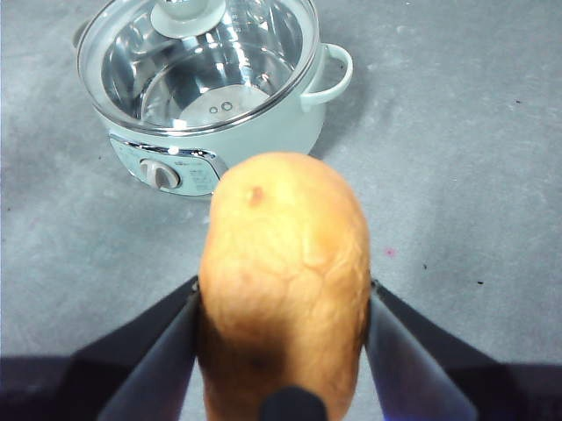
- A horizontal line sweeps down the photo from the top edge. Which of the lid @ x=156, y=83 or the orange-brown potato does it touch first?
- The lid.
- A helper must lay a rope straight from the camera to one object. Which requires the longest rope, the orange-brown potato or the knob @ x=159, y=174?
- The knob.
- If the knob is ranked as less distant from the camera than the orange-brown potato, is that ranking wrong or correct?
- Wrong.
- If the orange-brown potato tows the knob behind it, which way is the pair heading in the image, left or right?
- Right.
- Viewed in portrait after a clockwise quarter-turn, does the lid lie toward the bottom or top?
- Top.
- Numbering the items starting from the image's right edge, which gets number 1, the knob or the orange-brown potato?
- The orange-brown potato.
